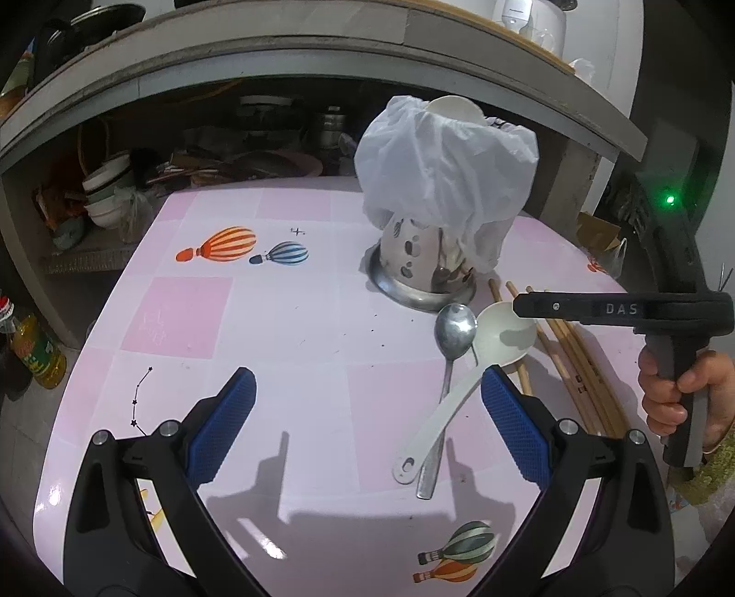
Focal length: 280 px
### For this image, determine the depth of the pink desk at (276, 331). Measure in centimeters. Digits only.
21.3

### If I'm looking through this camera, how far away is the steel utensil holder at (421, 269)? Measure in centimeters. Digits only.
23.9

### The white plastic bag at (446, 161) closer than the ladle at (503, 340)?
Yes

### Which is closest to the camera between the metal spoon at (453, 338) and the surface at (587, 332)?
metal spoon at (453, 338)

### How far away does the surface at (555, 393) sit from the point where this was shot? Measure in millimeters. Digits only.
199

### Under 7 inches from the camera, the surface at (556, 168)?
No

